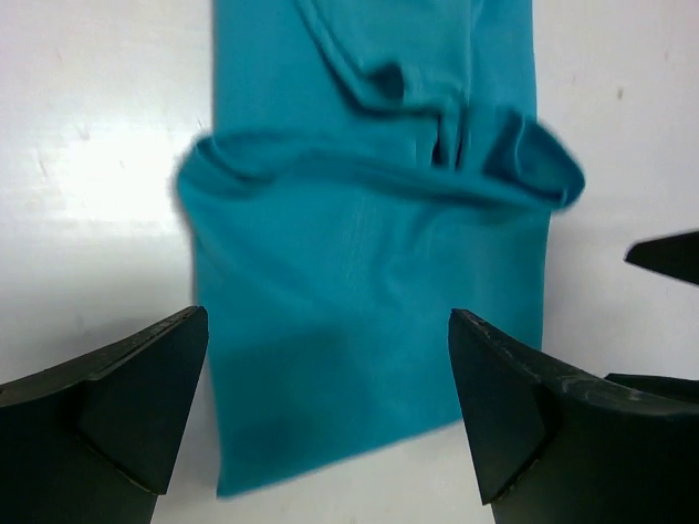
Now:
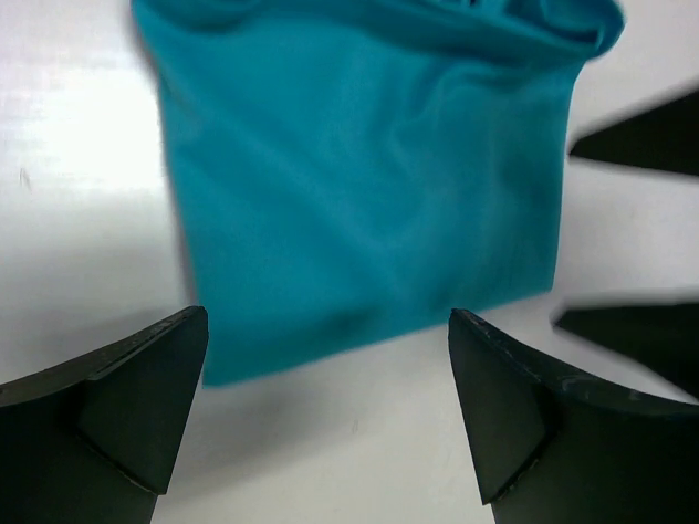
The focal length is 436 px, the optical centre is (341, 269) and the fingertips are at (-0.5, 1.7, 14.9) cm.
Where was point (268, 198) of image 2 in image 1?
[277, 327]
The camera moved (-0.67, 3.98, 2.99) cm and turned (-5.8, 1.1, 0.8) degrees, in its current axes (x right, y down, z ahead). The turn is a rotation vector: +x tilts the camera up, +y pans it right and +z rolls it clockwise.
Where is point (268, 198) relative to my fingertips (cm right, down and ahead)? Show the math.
In image 1: (277, 327)
Lens distortion: small
Corrected for the turn = (277, 327) rotated by (5.8, -1.1, -0.8) degrees = (269, 284)
Shift in y = 284 - 198 = 86 px
Pixels from centre = 284 - 269 = 15 px
Depth = (focal length · move down - pixels from centre · move ahead) / shift = (436 · 3.98 - 15 · 2.99) / 86 = (1735.28 - 44.85) / 86 = 1690.43 / 86 = 19.7 cm
Right of the camera = (x - centre x) · depth / focal length = (268 - 341) · 19.7 / 436 = -3.3 cm
Down from the camera = (y - centre y) · depth / focal length = (198 - 269) · 19.7 / 436 = -3.2 cm
Offset = (right, down, depth) - fingertips = (-3.3, -3.2, 19.7) - (-0.5, 1.7, 14.9) = (-2.8, -4.9, 4.8) cm
If I closed now, would that point be between the fingertips? no
